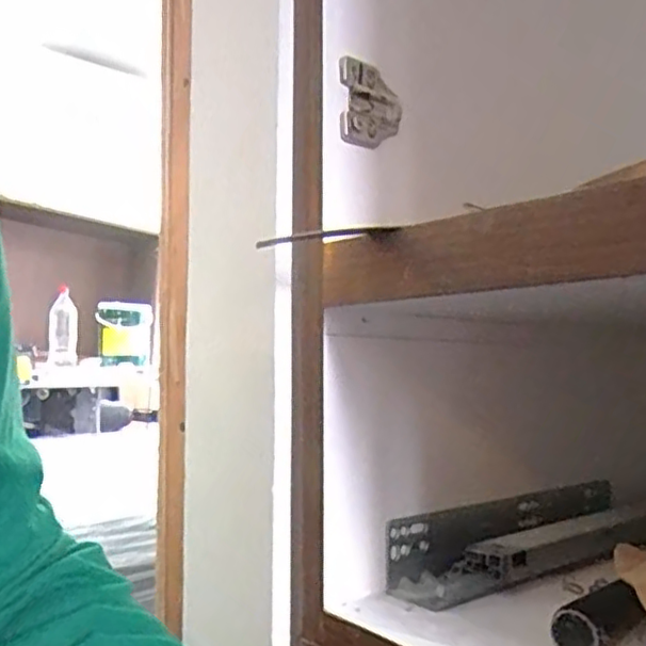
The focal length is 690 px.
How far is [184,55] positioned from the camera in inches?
21.02

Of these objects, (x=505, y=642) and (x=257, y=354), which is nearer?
(x=505, y=642)

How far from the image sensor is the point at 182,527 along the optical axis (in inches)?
20.43

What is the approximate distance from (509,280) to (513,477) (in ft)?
0.821

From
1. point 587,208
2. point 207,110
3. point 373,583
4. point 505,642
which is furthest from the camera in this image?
point 207,110

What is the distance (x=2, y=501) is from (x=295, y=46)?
0.310 meters

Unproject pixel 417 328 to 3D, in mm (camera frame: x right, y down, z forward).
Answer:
(63, 4, 465)

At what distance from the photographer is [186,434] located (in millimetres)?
515

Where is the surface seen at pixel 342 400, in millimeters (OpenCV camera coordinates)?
(12, 48, 429)

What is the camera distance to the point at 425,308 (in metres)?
0.461

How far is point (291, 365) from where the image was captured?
1.412ft

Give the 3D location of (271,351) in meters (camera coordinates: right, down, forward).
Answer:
(-0.033, 0.018, 0.437)

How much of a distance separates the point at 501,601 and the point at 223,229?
0.300 metres

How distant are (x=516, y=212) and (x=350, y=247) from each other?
11.4 cm

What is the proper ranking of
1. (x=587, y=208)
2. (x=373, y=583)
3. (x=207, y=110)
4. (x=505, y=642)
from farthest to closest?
1. (x=207, y=110)
2. (x=373, y=583)
3. (x=505, y=642)
4. (x=587, y=208)

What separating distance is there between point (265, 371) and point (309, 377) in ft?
0.114

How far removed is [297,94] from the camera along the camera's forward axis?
1.422 feet

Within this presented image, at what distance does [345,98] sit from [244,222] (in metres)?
0.103

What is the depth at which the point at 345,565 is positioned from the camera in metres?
0.416

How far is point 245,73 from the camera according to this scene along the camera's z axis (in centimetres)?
47.0

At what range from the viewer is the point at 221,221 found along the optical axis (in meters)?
0.486

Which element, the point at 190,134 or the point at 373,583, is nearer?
the point at 373,583

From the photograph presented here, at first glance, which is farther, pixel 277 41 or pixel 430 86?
pixel 430 86
